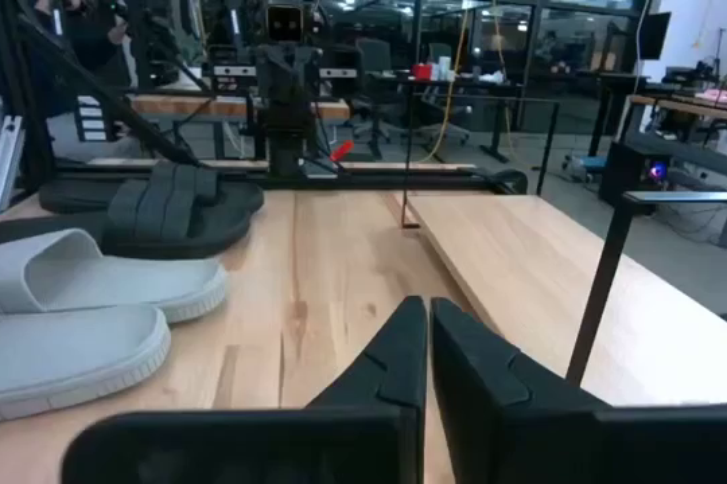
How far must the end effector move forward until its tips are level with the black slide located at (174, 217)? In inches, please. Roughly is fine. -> 14 inches
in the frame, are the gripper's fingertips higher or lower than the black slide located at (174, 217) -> lower
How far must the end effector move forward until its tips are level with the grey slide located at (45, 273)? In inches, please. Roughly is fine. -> 9 inches
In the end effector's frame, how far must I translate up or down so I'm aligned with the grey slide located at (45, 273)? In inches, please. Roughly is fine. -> 4 inches down
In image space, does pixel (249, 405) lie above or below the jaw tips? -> below
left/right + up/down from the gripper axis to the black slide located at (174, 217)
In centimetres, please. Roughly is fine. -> 25 centimetres left, then 9 centimetres down
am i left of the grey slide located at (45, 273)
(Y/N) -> N
